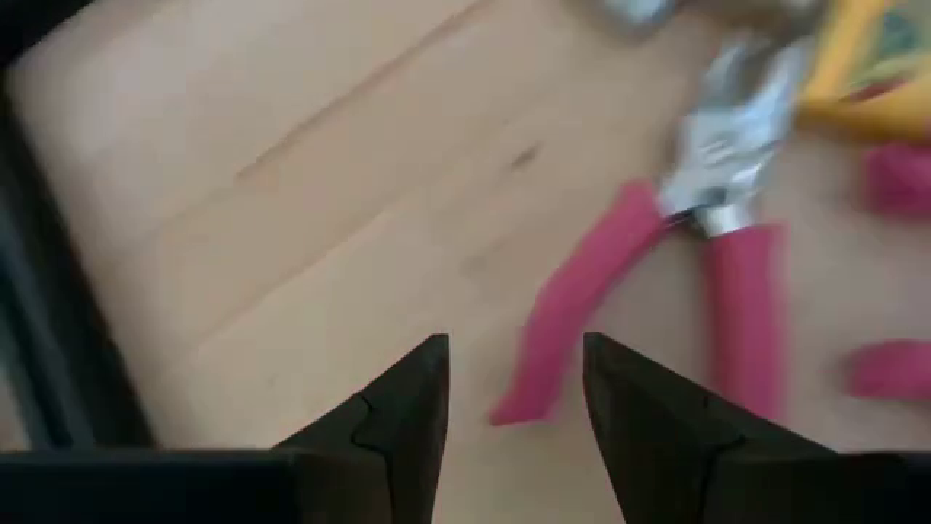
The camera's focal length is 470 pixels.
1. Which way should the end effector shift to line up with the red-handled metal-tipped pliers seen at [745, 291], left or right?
Right
